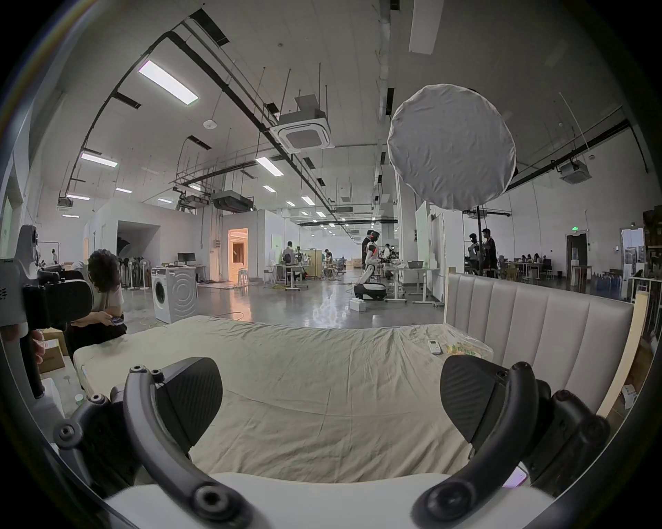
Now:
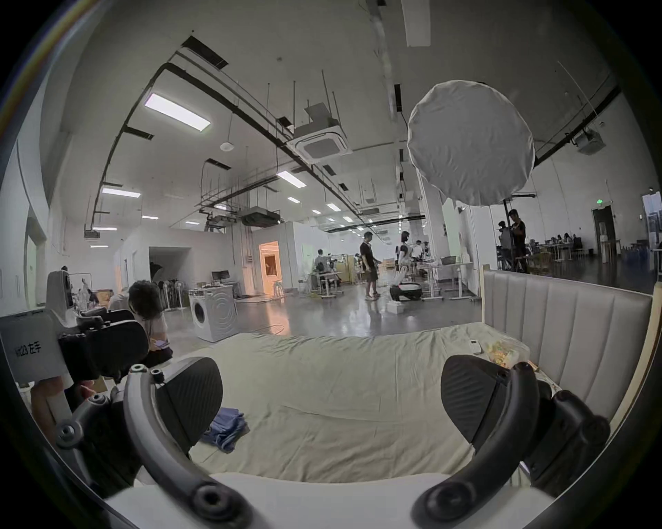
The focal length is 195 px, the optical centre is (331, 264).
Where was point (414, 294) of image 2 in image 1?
[378, 294]
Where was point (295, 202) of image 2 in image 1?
[270, 191]
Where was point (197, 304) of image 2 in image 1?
[158, 283]
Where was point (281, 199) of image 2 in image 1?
[256, 186]
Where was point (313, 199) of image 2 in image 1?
[288, 190]
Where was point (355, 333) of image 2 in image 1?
[316, 326]
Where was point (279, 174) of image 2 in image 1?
[258, 159]
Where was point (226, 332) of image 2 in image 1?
[184, 315]
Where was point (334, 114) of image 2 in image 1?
[323, 107]
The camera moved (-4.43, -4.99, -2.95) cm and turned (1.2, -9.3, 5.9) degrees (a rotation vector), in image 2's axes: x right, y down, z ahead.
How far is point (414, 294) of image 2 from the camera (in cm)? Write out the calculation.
Same point in image 1: (378, 294)
Lens distortion: small
Without the rotation = (378, 294) rotated by (-1.2, 9.3, -5.9) degrees = (417, 293)
Disparity in x = 417 - 414 = 3 px, too small to triangulate
Depth: about 395.8 cm
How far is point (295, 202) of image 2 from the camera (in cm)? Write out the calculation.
Same point in image 1: (270, 191)
Lens distortion: small
Without the rotation = (270, 191) rotated by (-1.2, 9.3, -5.9) degrees = (297, 203)
Disparity in x = 297 - 295 = 2 px, too small to triangulate
Depth: about 841.1 cm
